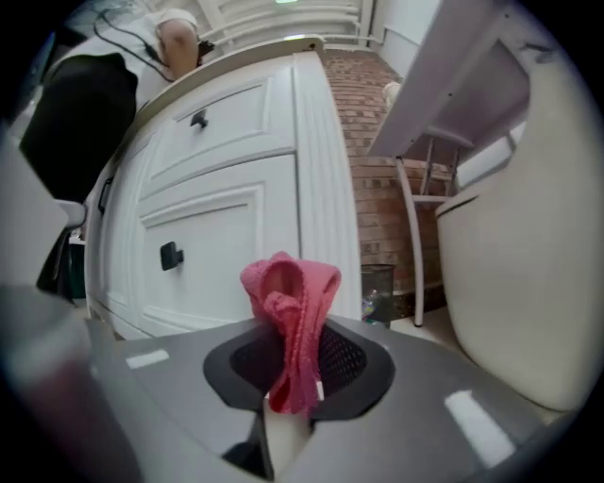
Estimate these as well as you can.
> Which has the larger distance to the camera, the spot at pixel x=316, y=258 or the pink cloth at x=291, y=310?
It's the spot at pixel x=316, y=258.
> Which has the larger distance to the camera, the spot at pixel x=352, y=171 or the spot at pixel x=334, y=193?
It's the spot at pixel x=352, y=171.
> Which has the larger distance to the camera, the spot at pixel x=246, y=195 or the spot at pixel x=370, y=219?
It's the spot at pixel x=370, y=219.
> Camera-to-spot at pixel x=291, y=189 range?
It's about 13.2 centimetres away.
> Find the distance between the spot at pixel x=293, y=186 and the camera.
I'd say 13.2 centimetres.
